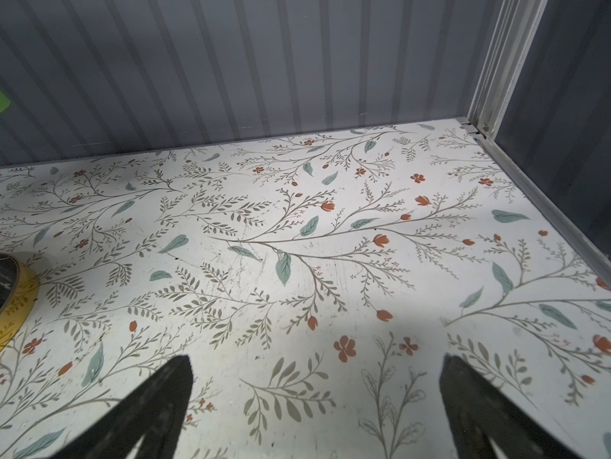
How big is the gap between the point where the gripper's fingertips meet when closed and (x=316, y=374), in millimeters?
98

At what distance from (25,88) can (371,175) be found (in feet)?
1.834

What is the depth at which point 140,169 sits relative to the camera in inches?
16.09

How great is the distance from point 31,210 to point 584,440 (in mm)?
596

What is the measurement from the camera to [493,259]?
0.724 ft

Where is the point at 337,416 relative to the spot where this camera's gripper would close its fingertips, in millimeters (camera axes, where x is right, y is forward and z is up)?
(17, 69, -62)

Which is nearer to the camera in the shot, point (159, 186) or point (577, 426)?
point (577, 426)

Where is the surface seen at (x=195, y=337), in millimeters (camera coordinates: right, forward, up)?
(-88, 214, -81)

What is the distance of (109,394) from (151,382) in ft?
0.531

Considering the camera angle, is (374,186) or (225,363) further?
(374,186)

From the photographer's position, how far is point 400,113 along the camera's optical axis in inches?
17.09

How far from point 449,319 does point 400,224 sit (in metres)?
0.099

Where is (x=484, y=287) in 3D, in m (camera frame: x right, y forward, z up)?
(0.147, 0.205, -0.044)

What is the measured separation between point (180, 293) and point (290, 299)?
0.341ft

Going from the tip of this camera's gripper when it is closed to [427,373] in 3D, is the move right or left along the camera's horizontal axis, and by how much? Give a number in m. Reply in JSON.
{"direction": "right", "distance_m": 0.080}

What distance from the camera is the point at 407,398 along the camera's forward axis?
0.165 meters

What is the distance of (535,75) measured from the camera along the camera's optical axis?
1.061 ft

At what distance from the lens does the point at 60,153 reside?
502mm

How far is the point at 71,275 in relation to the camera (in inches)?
10.95

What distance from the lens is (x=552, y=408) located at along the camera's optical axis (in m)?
0.150

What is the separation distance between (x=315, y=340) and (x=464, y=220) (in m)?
0.187

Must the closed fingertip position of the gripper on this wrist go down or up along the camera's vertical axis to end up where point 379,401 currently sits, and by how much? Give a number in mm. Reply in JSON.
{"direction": "down", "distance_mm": 55}

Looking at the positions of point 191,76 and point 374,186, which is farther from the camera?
point 191,76

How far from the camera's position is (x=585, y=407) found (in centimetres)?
14.8

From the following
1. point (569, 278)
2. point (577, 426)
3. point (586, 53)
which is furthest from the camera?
point (586, 53)

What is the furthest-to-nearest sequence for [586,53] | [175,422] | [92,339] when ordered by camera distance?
[586,53], [92,339], [175,422]

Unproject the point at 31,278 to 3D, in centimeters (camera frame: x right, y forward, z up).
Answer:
(-28.1, 27.8, -4.7)
